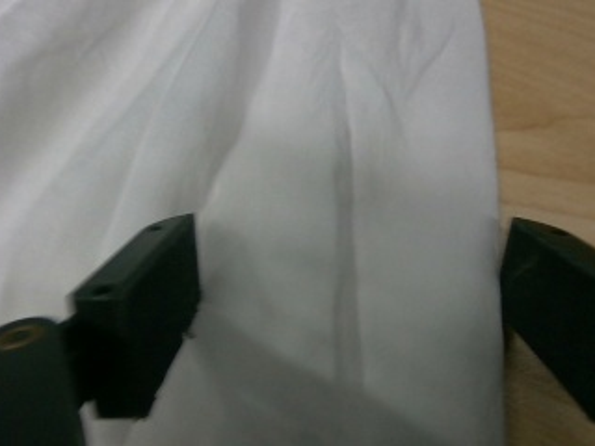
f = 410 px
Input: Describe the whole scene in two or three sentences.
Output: A piece of white fabric with soft folds lies across a light wood-grain surface, filling most of the view. Dark gripper fingers reach in from the lower left and the right edge. The picture is somewhat blurry, and a shadow falls across the lower part of the fabric.
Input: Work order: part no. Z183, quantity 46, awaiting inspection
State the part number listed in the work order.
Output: The part number listed is Z183.
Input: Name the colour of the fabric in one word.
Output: White
Input: From the camera, how far is pixel (536, 86)? [cm]
Output: 13.4cm.
